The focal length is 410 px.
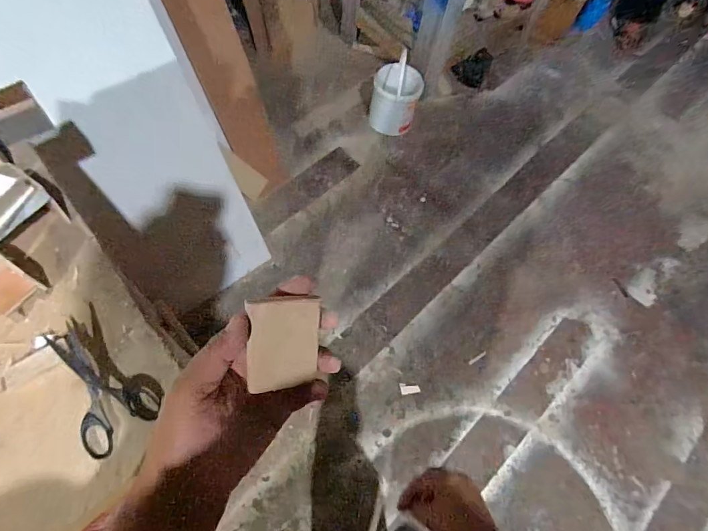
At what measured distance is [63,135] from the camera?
0.896m

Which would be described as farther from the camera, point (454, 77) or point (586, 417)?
point (454, 77)

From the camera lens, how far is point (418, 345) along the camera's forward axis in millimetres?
1280

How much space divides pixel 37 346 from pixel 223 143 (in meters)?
1.034

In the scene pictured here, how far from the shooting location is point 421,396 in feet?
3.952

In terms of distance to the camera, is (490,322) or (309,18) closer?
(490,322)

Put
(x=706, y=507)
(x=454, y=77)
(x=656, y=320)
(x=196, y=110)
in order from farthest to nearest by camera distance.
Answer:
1. (x=454, y=77)
2. (x=656, y=320)
3. (x=706, y=507)
4. (x=196, y=110)

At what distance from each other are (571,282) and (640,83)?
0.941m

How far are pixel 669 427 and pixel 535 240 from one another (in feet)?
2.220

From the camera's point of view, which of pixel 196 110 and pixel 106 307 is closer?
pixel 106 307

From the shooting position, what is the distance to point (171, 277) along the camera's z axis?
1133mm

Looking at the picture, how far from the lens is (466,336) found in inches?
51.49

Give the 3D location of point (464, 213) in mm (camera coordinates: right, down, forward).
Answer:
(398, -186, 1520)

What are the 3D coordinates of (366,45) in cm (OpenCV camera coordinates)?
(4.8, -89.6, 171.1)

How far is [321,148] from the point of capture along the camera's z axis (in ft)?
5.160

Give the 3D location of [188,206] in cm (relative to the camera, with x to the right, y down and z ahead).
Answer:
(-46.2, -16.1, 111.8)

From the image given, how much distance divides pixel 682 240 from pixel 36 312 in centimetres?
180.1

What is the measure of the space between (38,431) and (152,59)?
2.798 feet

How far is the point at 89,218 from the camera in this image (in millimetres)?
985

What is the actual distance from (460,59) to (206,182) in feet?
3.228

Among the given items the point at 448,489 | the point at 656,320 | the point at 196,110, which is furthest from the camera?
the point at 656,320

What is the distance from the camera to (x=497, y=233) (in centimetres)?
146.6

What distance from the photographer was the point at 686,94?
2080 millimetres
